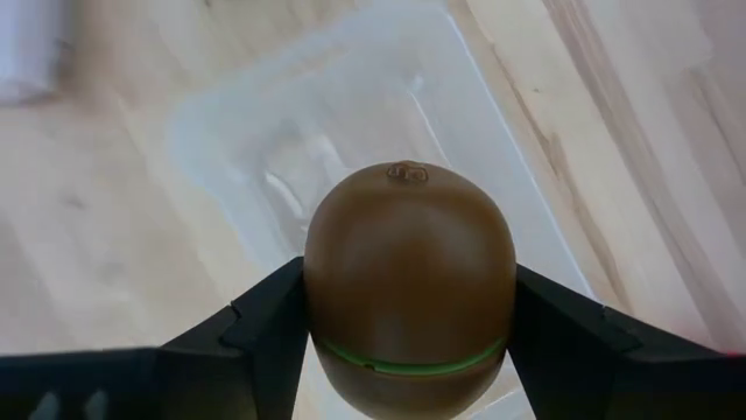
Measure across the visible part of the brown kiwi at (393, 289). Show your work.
Physical span ≈ 4.8 cm
Endpoints: (307, 289), (514, 289)
Apparent span = 514 − 307 = 207 px
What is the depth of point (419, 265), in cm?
7.8
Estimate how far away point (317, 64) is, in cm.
24.2
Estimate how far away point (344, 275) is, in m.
0.08
